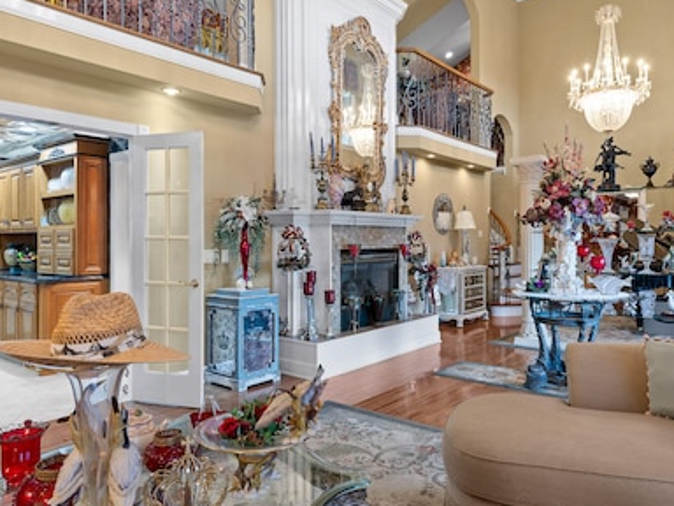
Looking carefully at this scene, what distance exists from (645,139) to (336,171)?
6.02m

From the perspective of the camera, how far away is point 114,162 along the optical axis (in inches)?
222

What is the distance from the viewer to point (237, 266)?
531cm

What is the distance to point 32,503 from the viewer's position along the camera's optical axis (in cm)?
148

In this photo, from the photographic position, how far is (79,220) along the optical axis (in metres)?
5.98

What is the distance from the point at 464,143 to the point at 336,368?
451 cm

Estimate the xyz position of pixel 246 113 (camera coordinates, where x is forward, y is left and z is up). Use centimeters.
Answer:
(526, 89, 140)

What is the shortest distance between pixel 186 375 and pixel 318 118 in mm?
2914

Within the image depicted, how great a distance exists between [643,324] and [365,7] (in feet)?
18.2

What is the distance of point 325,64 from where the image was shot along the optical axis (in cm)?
560

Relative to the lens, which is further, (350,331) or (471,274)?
(471,274)

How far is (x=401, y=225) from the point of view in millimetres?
6364

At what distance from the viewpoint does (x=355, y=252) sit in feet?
18.5

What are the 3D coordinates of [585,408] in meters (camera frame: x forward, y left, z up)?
(2.33, -1.15, -0.72)

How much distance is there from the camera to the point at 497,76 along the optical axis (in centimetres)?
923

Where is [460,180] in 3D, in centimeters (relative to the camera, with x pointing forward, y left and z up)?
(874, -213, 125)

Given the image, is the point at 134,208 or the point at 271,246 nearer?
the point at 134,208

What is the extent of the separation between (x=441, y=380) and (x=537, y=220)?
5.66 feet

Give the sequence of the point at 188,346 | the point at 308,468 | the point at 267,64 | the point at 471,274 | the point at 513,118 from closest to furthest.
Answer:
the point at 308,468 < the point at 188,346 < the point at 267,64 < the point at 471,274 < the point at 513,118

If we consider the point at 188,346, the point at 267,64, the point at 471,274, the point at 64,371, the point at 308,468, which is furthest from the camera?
the point at 471,274

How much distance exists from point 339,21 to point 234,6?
1.25 metres

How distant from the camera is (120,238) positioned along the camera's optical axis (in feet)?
18.7

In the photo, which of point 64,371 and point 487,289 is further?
point 487,289
